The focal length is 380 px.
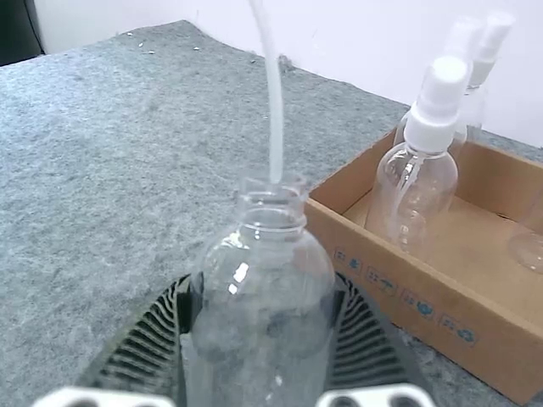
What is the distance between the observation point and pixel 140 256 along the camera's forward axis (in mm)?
289

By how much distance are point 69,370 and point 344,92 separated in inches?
16.97

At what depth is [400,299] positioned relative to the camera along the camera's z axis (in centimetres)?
23.7

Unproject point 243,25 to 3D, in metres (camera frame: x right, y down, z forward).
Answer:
(-0.055, -0.277, 0.595)

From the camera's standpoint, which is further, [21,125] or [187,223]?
[21,125]

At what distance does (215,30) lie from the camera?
63.9cm

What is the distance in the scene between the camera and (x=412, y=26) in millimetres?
426

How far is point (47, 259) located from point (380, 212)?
242mm

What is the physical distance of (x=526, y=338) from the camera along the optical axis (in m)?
0.183

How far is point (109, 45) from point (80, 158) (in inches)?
13.81

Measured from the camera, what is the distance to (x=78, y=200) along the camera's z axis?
333 millimetres

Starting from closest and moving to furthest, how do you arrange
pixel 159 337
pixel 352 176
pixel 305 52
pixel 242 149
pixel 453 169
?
pixel 159 337 → pixel 453 169 → pixel 352 176 → pixel 242 149 → pixel 305 52

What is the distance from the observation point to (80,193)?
34.0 centimetres

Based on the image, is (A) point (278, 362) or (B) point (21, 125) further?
(B) point (21, 125)

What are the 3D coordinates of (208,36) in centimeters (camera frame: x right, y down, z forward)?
(-12.4, -29.3, 66.8)

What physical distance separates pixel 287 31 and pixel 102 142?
29.4cm

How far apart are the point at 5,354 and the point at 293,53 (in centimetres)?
47.7

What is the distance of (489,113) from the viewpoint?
41.8cm

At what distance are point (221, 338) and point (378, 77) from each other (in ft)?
1.458

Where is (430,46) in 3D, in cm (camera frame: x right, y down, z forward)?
(16.7, -17.4, 42.4)

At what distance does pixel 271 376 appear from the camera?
0.119m

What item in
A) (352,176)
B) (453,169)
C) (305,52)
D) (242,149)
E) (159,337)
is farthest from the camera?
(305,52)

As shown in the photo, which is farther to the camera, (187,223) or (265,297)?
(187,223)
